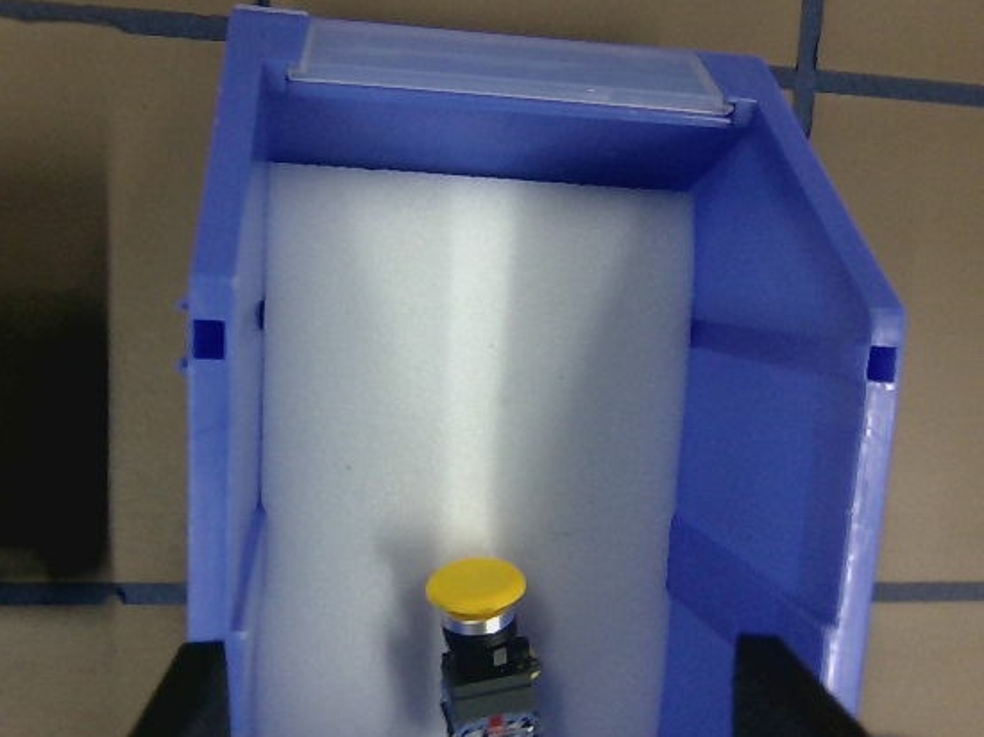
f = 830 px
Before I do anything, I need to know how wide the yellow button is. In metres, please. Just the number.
0.038
